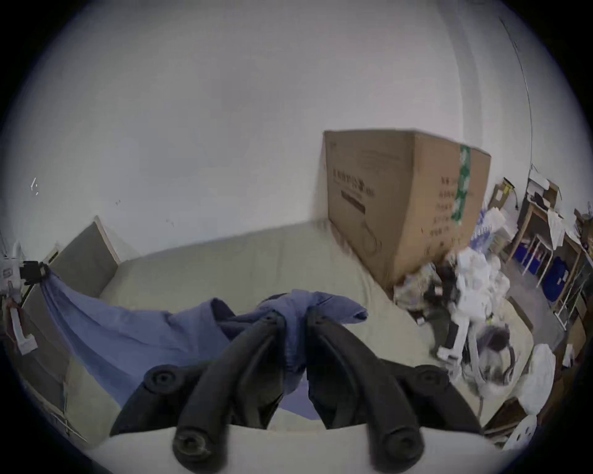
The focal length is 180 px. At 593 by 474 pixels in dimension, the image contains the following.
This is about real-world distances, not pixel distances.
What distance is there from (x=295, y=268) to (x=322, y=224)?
37.8cm

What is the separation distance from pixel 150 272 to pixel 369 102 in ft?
4.935

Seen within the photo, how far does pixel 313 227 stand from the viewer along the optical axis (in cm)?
94.7

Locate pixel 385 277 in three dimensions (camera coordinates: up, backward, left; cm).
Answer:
(-13.6, -53.2, -30.2)

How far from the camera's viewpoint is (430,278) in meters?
0.458

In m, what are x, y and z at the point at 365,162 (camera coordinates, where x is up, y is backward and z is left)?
(0.255, -0.533, -0.234)

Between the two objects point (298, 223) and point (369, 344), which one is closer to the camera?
point (369, 344)

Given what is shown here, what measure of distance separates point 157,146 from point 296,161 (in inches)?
28.68

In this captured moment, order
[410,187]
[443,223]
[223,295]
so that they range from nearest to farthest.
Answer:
[410,187] < [443,223] < [223,295]

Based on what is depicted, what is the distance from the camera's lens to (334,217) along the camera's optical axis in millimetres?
941

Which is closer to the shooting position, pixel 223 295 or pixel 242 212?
pixel 223 295

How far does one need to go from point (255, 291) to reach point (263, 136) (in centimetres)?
69.1

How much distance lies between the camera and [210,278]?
2.195ft

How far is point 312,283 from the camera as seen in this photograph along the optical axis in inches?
23.94

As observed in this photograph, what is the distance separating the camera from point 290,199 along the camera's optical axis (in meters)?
0.937

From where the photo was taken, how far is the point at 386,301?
0.497m

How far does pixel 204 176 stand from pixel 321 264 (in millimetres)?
699

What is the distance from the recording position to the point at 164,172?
696 mm

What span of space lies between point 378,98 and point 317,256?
3.066ft

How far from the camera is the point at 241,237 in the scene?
36.95 inches

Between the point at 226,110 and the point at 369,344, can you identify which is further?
the point at 226,110

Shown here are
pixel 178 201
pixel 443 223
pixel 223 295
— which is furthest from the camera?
pixel 178 201

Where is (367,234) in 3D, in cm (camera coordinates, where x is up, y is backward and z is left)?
(0.9, -61.8, -26.7)
